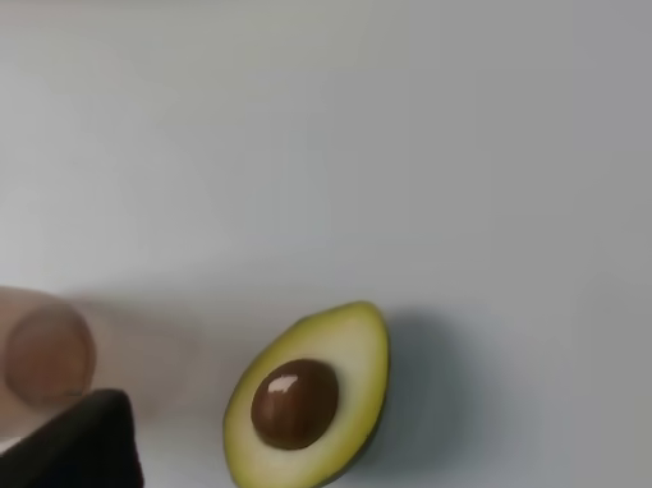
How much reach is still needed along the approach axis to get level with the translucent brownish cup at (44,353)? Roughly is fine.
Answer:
161 millimetres
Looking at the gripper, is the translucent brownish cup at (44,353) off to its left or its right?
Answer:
left
